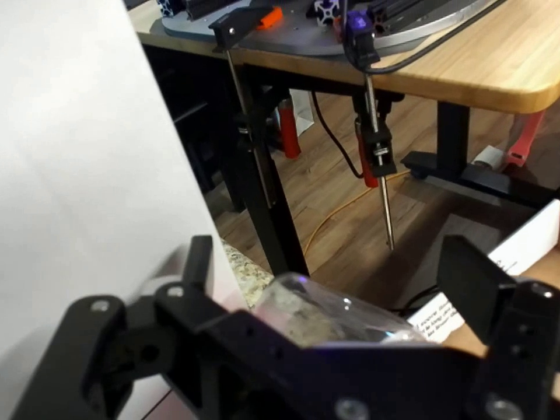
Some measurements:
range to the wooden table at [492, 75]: 32 cm
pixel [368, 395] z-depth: 8 cm
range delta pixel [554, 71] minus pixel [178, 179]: 16 cm
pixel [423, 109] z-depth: 193 cm
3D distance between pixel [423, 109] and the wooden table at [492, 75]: 171 cm
